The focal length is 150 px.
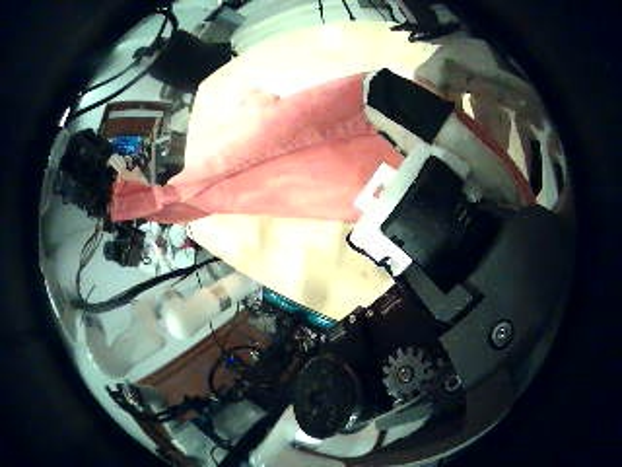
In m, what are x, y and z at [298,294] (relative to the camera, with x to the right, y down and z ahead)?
(-0.021, 0.168, 0.360)

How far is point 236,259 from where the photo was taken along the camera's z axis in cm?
45.2

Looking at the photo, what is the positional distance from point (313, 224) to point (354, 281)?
143mm

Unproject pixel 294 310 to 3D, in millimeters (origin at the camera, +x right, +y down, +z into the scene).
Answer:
(-40, 268, 449)

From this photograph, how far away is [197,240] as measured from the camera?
1.905ft

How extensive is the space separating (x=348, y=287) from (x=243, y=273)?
1.146 ft

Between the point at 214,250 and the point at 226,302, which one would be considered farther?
the point at 214,250

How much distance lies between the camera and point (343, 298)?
11.94 inches

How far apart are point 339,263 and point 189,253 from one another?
4.915 ft

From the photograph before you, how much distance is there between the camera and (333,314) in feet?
1.066

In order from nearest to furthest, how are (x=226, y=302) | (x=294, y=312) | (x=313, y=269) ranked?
(x=313, y=269) → (x=226, y=302) → (x=294, y=312)

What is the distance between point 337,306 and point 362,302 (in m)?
0.062

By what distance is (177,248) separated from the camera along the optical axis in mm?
1206

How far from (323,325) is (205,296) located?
1.198 feet

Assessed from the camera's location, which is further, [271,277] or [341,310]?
[271,277]

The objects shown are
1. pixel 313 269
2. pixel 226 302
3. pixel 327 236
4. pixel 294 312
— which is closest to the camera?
pixel 327 236

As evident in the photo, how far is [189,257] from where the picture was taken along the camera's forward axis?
117.8 centimetres

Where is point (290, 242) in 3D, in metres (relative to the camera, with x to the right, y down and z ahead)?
(-0.036, 0.029, 0.333)

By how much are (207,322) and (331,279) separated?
1.203 feet

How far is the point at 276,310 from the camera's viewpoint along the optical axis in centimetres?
49.5

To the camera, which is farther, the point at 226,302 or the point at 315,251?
the point at 226,302

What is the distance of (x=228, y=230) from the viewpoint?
0.437 metres

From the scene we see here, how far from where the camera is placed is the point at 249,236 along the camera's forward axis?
393 mm
